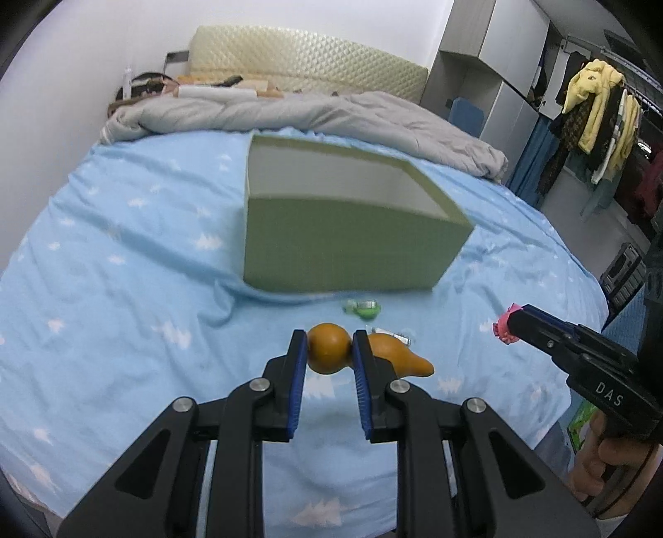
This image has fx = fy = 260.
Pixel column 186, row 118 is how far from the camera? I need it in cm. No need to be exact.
Roughly 53 centimeters.
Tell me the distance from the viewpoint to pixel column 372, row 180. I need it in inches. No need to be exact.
Roughly 15 inches.
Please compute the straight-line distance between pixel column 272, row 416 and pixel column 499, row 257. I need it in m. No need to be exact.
Roughly 0.52 meters.
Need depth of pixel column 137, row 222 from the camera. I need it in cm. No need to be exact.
Roughly 27 centimeters.
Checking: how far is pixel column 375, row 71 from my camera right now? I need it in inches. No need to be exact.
Roughly 55 inches.
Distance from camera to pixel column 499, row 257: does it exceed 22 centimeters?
Yes.
